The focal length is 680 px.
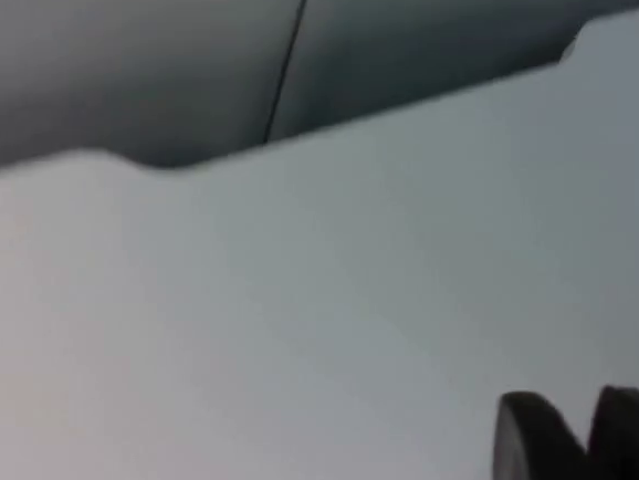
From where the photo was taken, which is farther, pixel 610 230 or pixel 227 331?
pixel 610 230

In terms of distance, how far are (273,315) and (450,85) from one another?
1.102 feet

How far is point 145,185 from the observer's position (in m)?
0.415

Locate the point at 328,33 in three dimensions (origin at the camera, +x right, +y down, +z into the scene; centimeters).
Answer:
(0.7, -15.0, 49.7)

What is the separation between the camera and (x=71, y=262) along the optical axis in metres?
0.386

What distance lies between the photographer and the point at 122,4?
0.397 metres

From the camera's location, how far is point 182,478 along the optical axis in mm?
355

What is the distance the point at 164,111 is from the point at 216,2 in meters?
0.097

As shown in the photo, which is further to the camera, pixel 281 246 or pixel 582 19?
pixel 582 19

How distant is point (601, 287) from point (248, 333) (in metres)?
0.243

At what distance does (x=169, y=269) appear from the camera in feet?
1.304

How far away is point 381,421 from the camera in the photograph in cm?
38.8

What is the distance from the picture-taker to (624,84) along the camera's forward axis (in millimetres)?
556

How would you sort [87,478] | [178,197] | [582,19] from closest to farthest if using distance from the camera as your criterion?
[87,478], [178,197], [582,19]

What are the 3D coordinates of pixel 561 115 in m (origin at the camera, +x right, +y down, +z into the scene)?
(0.185, -0.095, 0.523)

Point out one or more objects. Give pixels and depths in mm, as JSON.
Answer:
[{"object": "grey partition wall", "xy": [128, 54], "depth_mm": 431}]

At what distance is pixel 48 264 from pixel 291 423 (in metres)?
0.162

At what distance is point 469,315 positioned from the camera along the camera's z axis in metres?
0.429
